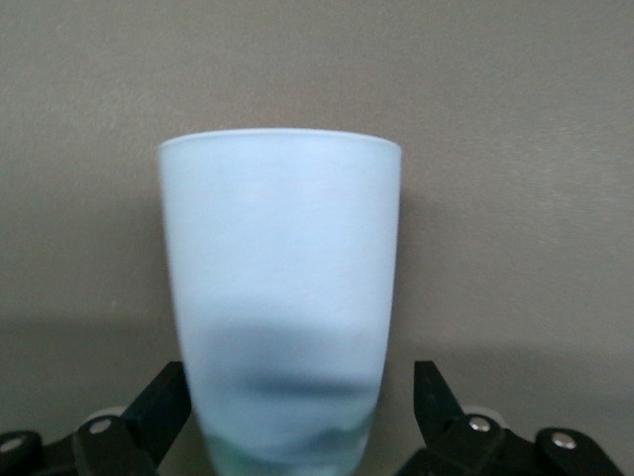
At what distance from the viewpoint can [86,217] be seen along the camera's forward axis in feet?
0.567

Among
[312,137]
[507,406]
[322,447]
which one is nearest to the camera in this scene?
[312,137]

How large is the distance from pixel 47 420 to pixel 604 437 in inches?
9.80

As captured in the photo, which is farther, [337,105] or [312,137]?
[337,105]

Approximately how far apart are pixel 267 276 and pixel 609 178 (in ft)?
0.539

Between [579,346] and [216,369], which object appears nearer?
[216,369]

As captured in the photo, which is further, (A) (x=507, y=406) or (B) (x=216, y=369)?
(A) (x=507, y=406)

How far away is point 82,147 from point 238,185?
0.115 metres

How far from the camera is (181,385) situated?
143 millimetres

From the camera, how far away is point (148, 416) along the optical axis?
11.7 centimetres

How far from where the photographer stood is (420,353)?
0.560 ft

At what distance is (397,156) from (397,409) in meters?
0.111

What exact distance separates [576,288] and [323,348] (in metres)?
0.128

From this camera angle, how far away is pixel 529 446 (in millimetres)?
102

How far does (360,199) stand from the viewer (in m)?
0.112

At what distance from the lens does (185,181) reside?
0.109 m

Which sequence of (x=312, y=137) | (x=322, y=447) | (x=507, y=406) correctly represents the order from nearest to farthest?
(x=312, y=137) → (x=322, y=447) → (x=507, y=406)

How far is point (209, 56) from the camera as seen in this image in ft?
0.573

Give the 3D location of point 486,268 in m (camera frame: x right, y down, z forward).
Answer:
(0.075, 0.013, 0.172)

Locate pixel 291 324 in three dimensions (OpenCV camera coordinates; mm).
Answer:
(-8, 25, 111)

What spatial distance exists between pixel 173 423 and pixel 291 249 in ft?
0.270

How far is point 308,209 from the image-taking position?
10.6 cm

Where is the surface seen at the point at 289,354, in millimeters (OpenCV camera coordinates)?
(-9, 34, 113)
